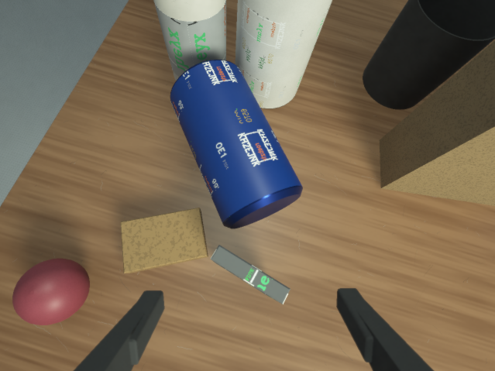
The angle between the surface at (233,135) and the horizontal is 7 degrees.
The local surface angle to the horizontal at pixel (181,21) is 89 degrees.
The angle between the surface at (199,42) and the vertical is 0 degrees.
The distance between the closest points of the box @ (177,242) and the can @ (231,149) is 1.5 centimetres.
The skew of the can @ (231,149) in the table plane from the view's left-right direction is 65 degrees.
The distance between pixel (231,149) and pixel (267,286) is 8.9 centimetres.
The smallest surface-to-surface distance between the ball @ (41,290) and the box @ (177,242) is 2.3 centimetres.
